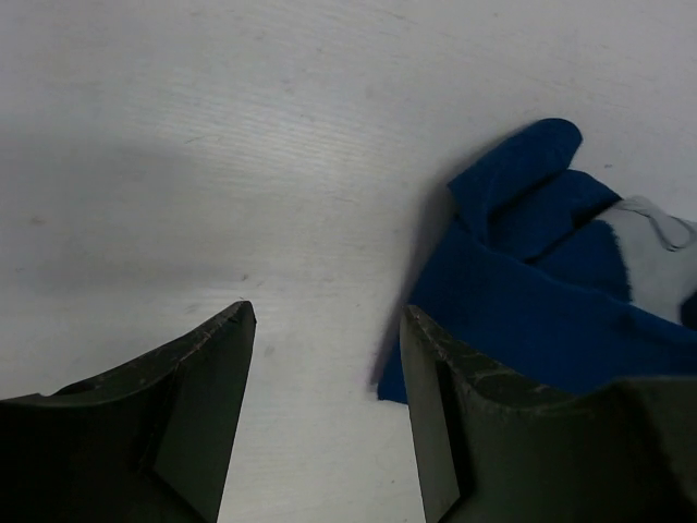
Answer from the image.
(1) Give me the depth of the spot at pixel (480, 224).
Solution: ~0.229 metres
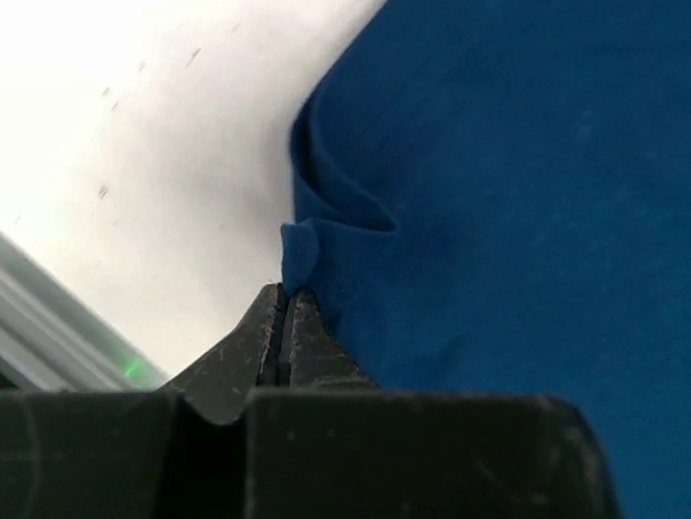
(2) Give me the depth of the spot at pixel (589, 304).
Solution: ~0.167 metres
